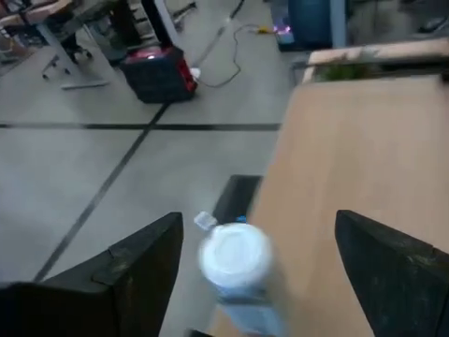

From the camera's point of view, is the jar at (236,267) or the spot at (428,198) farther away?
The spot at (428,198)
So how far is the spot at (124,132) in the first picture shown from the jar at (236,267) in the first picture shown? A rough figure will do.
2.6 metres
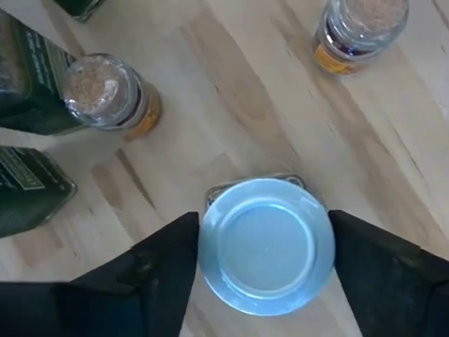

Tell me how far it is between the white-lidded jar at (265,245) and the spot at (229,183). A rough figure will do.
0.1 metres
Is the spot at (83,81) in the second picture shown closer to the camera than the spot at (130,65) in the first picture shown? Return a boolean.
True
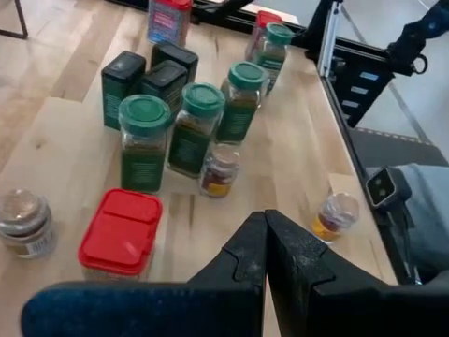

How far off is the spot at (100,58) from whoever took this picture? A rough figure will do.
0.5 metres
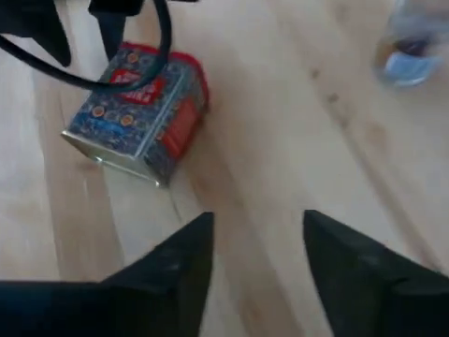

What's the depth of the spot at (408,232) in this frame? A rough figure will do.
0.2 metres
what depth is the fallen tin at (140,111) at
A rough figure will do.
0.2 metres
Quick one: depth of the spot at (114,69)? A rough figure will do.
0.2 metres
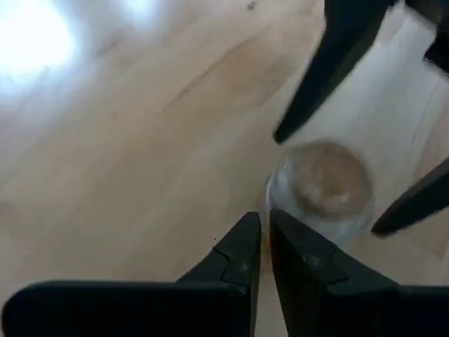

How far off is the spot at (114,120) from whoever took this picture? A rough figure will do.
0.2 metres
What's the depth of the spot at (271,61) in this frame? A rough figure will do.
0.2 metres
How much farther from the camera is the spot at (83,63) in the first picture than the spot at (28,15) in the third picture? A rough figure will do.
3.5 metres
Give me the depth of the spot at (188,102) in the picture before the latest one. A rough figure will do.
0.2 metres
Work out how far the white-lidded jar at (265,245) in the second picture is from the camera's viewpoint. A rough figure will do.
0.1 metres
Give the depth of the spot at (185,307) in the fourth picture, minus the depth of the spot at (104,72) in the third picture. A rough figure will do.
-0.3 metres
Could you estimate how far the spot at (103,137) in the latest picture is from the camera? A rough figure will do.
0.2 metres
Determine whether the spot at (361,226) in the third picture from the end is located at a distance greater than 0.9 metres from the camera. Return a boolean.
False
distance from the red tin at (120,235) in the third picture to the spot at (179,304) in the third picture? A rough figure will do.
0.2 metres
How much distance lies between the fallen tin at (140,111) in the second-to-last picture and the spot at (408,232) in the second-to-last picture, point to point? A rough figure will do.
0.2 metres
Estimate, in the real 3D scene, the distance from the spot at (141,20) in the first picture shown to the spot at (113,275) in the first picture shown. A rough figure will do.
4.1 metres
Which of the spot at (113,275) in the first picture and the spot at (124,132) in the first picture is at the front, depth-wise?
The spot at (113,275) in the first picture
